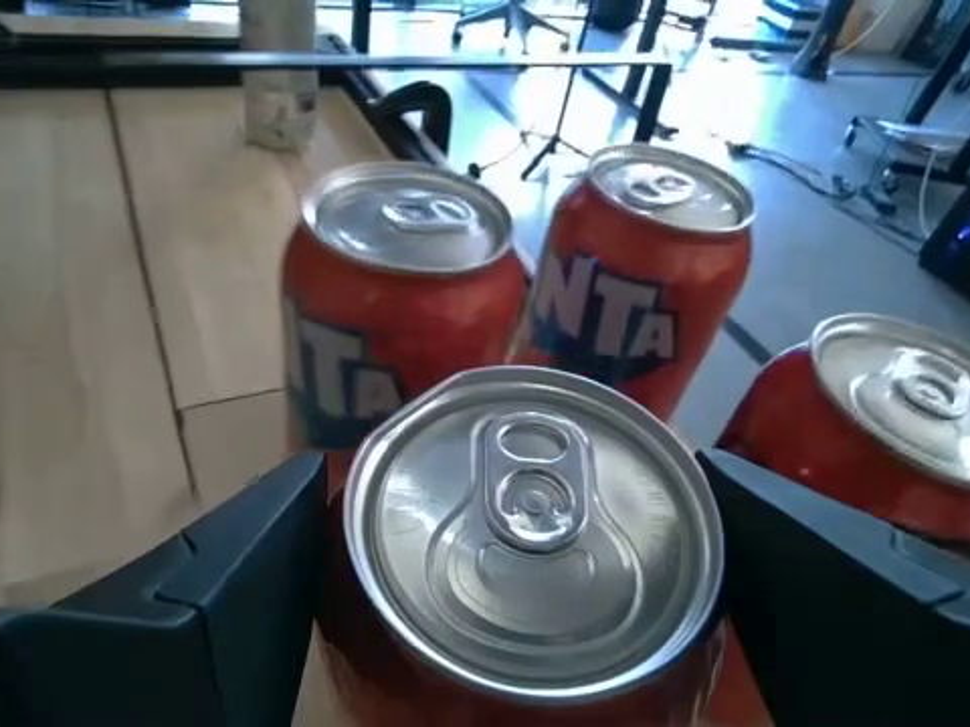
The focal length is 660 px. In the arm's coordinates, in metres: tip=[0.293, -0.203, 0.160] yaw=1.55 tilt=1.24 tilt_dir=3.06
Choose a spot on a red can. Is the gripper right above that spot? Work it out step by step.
Red can: at (526, 513)
Going straight down, the gripper lands at: (528, 476)
Offset right in the picture ~ -0.004 m
Offset up in the picture ~ -0.015 m
Picture right, in the arm's axes = (cos(yaw), sin(yaw)) = (cos(1.55), sin(1.55)) = (0.021, 1.000)
Picture up, in the arm's axes = (-sin(yaw), cos(yaw)) = (-1.000, 0.021)
Move = offset right * picture right + offset up * picture up = -0.004 * (0.021, 1.000) + (-0.015) * (-1.000, 0.021) = (0.015, -0.004) m
Target = tip + move = (0.293, -0.203) + (0.015, -0.004) = (0.308, -0.207) m
Distance to move = sqrt(0.015**2 + (-0.004)**2) = 0.016 m
Lined up (within 0.02 m)? 0.016 < 0.02, so yes
